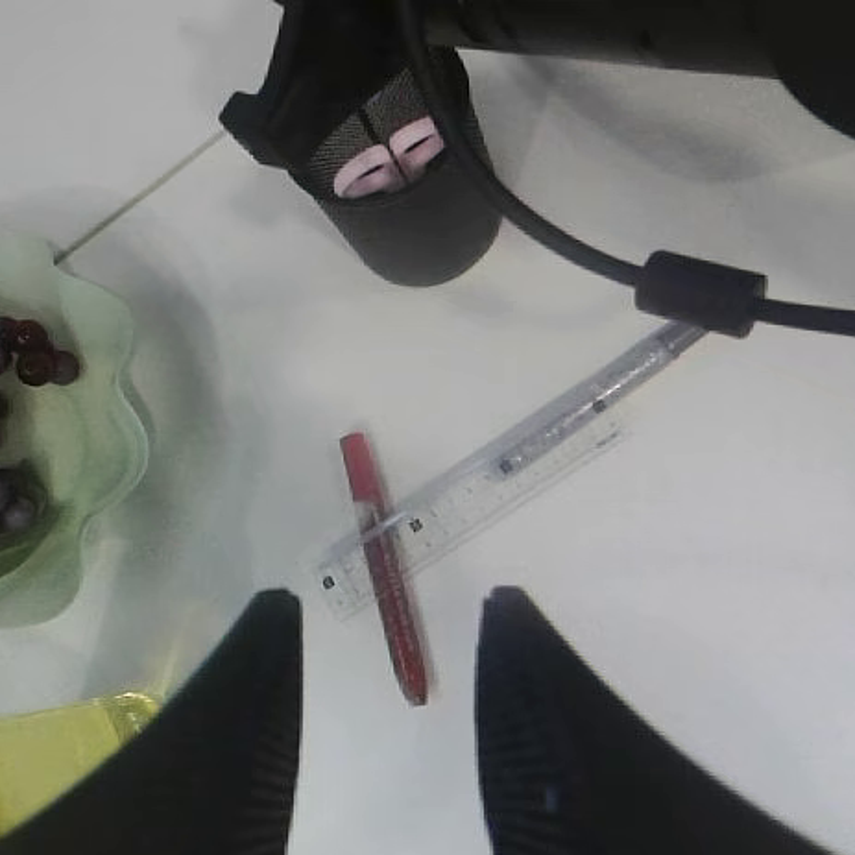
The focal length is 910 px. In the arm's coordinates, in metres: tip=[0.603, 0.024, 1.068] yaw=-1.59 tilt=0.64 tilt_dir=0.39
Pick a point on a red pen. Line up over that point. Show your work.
Red pen: at (386, 564)
Spot straight below the gripper: (572, 626)
Offset right in the picture ≈ -0.084 m
Offset up in the picture ≈ 0.027 m
Picture right, in the arm's axes = (cos(yaw), sin(yaw)) = (cos(-1.59), sin(-1.59)) = (-0.019, -1.000)
Picture up, in the arm's axes = (-sin(yaw), cos(yaw)) = (1.000, -0.019)
Move = offset right · picture right + offset up · picture up = -0.084 · (-0.019, -1.000) + 0.027 · (1.000, -0.019) = (0.029, 0.083) m
Target = tip + move = (0.603, 0.024) + (0.029, 0.083) = (0.632, 0.107) m
Length of the move = √(0.029² + 0.083²) = 0.088 m
Lined up already (within 0.02 m)? 0.088 ≥ 0.02, so no
